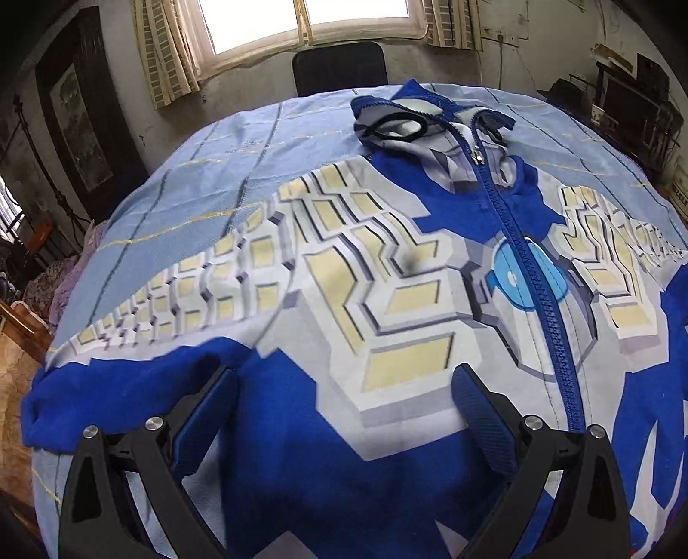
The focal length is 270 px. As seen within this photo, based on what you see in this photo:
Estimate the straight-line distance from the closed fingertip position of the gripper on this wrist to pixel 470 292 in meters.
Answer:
0.076

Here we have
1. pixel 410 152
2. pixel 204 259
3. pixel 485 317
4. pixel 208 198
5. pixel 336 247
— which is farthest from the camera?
pixel 208 198

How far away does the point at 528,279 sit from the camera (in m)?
0.125

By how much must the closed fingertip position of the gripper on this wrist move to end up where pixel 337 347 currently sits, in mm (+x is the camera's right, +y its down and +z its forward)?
(-3, -9, -8)

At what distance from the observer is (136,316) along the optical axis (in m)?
0.164

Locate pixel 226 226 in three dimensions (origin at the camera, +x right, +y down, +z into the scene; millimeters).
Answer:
(-105, -58, 212)

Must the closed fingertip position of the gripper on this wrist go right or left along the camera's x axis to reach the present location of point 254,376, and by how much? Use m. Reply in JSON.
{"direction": "left", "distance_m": 0.041}

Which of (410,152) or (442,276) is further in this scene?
(410,152)

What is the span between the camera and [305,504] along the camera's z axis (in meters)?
0.082

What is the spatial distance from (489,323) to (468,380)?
4.2 centimetres

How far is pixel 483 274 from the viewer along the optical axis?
5.29 inches

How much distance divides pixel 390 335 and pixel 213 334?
9.3 cm

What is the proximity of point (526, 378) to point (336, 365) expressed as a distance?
3.64 inches

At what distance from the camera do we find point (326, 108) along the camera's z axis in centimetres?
39.4

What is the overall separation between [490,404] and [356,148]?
10.65 inches

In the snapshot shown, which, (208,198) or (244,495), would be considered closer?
(244,495)

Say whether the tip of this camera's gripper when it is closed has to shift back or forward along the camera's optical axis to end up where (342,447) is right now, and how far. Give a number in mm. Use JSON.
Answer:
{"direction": "back", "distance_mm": 34}

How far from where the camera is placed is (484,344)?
0.114 meters

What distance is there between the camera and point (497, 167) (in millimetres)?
171

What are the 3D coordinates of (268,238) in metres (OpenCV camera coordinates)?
(-0.050, -0.035, 0.164)

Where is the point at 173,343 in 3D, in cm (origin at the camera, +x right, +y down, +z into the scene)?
(-11.2, 3.3, 14.4)

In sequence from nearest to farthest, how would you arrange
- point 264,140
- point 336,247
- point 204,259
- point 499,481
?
point 499,481 → point 336,247 → point 204,259 → point 264,140

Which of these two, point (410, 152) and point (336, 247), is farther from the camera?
point (410, 152)

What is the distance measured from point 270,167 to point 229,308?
197 millimetres

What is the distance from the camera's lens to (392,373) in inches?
4.50

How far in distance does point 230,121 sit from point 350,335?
0.561 metres

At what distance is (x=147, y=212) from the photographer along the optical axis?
0.269 meters
